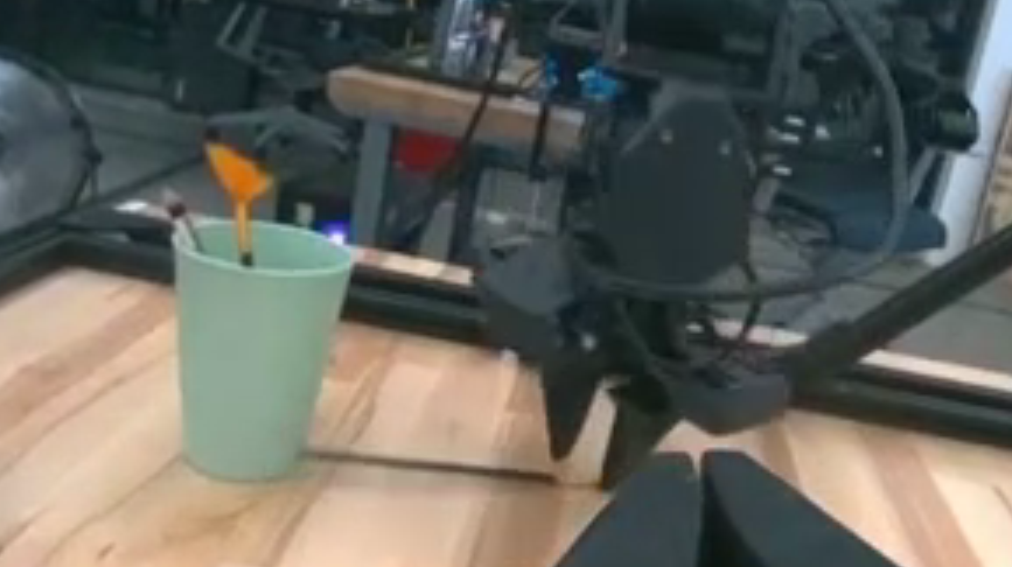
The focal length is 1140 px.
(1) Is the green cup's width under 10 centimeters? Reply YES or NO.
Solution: YES
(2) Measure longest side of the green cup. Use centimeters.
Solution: 12.1 centimeters
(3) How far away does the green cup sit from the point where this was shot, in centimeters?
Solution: 49.2 centimeters
